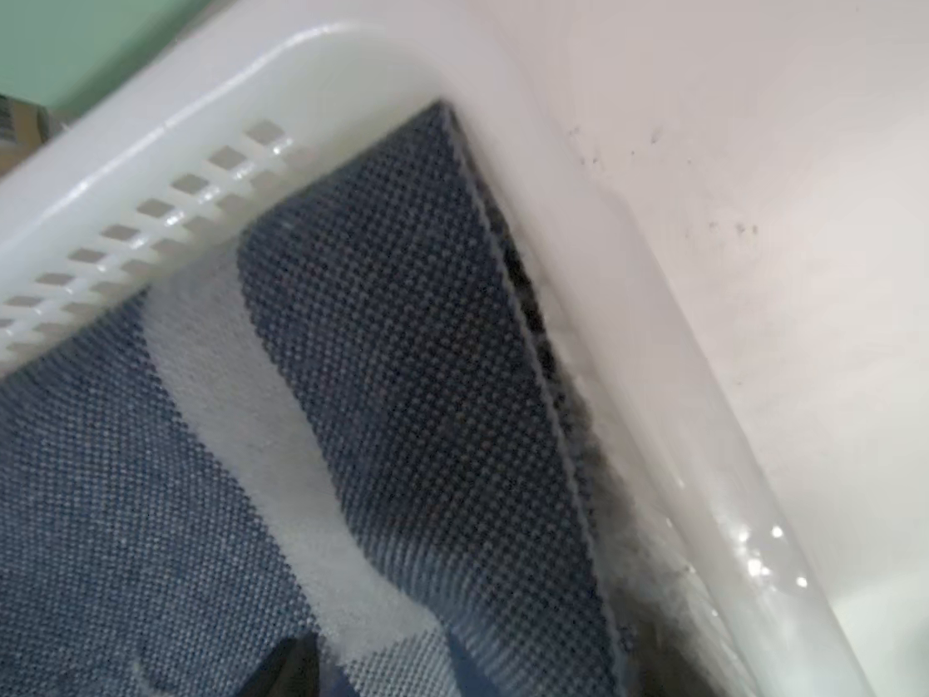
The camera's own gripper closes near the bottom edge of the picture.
Q: Should you shift left or right to be lined up with the basket @ 347,41?
A: It's left for the basket @ 347,41.
Q: Should you shift left or right to be lined up with the blue cloth @ 286,452?
A: It's left for the blue cloth @ 286,452.
Q: The basket @ 347,41: how far in front of the fingers, along the direction the hand points? A rough figure will do.
A: Roughly 2 inches ahead of the tips.
Q: Using the camera on the wrist, should the hand be nudged up or down to point right at the basket @ 347,41?
A: Up in the wrist-cam view.
Q: Find the depth of the blue cloth @ 286,452. A rough figure will do.
A: Looks like 5 inches.
